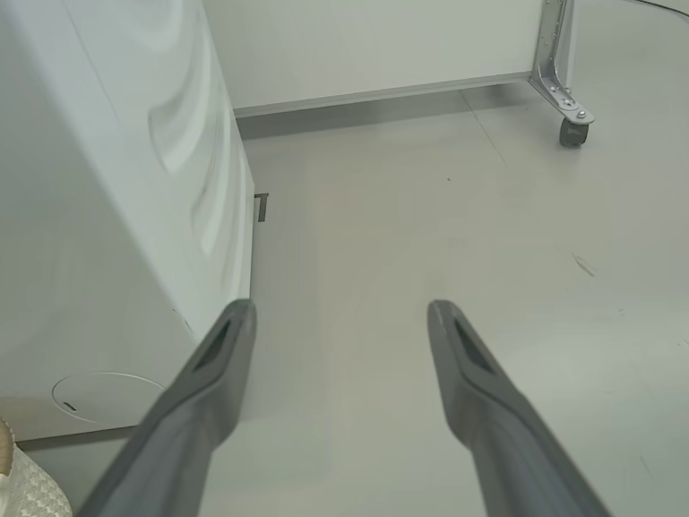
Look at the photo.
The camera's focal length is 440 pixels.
Operator: Camera-to-spot at (304, 315) range (centimeters)?
Robot: 54.7
Operator: please estimate depth for the washing machine near (64, 174)
Report lengths in centimeters. Write missing for anything that's not in the picture.
Robot: 22.8
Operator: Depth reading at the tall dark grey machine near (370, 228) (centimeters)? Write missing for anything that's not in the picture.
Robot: missing
